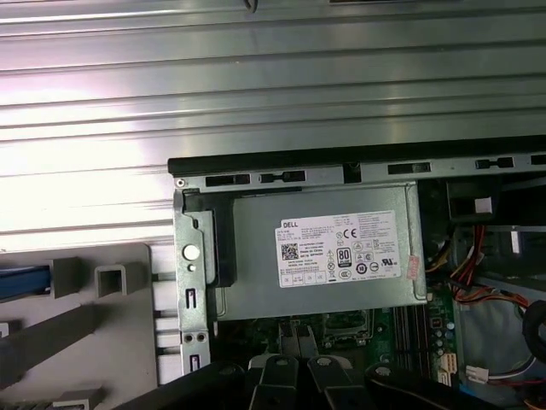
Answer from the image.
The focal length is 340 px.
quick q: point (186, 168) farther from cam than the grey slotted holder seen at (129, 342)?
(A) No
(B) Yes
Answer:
A
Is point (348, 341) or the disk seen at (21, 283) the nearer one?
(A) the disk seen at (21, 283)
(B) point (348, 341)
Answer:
A
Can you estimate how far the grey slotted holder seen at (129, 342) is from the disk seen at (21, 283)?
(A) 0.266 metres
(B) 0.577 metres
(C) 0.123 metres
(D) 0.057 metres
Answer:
C
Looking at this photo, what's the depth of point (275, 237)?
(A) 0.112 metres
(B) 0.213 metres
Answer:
B
